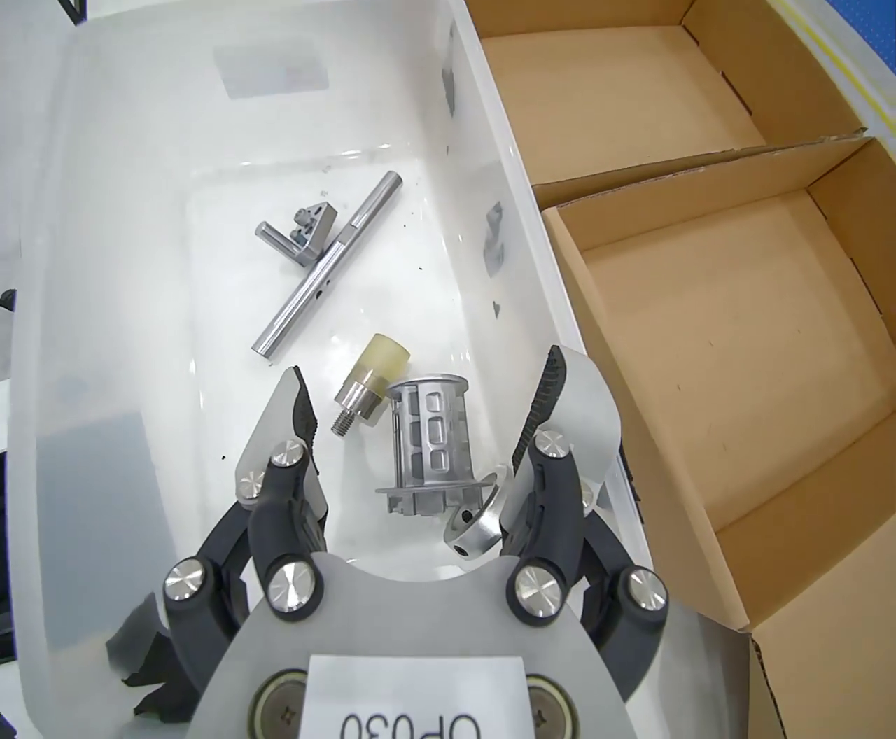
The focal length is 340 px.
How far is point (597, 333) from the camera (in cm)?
14.8
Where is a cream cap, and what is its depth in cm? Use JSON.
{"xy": [368, 382], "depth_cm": 18.6}
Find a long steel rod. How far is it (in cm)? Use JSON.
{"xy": [327, 264], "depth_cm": 21.9}
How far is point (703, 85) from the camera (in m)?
0.29
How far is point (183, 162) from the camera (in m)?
0.21
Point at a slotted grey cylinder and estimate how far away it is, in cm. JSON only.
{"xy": [431, 441], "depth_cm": 16.1}
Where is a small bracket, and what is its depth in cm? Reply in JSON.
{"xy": [309, 231], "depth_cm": 21.5}
